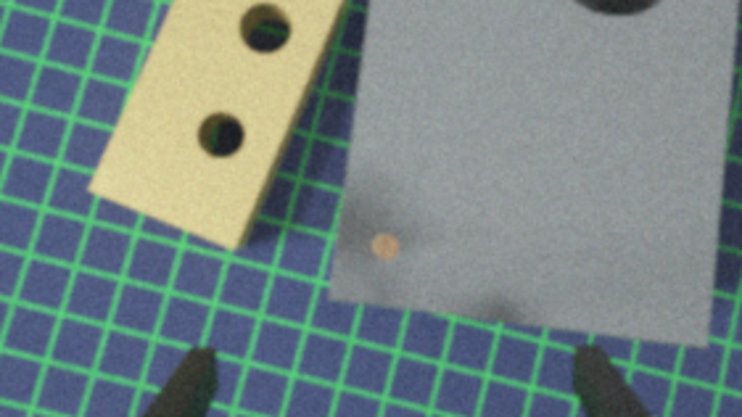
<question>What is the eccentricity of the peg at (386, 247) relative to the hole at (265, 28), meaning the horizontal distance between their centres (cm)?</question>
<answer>around 8 centimetres</answer>
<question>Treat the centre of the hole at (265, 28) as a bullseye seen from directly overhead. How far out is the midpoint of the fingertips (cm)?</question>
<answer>around 10 centimetres</answer>
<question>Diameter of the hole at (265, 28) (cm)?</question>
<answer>around 2 centimetres</answer>
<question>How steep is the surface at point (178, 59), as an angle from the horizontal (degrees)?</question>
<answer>around 0 deg</answer>
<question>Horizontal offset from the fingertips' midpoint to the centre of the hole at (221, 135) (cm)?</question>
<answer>around 8 centimetres</answer>
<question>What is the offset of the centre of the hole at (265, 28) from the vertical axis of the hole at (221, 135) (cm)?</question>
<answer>around 4 centimetres</answer>
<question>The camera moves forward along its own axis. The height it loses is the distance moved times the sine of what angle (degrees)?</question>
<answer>around 88 deg</answer>
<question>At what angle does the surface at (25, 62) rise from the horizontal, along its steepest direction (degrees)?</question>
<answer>around 0 deg</answer>
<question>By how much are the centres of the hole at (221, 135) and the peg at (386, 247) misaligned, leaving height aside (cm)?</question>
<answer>around 6 centimetres</answer>
